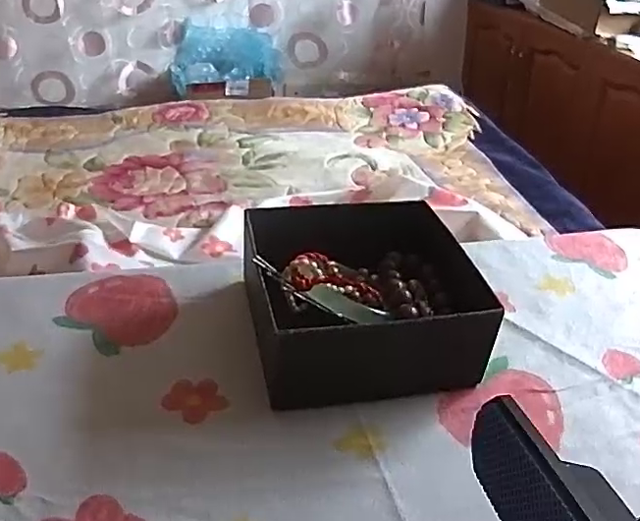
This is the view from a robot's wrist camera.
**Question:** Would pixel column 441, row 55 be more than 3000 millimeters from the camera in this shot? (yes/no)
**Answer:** No.

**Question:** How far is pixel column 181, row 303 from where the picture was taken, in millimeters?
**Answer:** 393 millimeters.

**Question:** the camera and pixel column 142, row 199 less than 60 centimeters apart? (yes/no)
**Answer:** No.

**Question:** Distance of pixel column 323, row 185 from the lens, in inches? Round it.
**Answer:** 47 inches.

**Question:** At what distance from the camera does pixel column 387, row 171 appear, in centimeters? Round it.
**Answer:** 125 centimeters.

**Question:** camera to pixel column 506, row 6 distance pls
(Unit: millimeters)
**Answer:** 2045 millimeters.

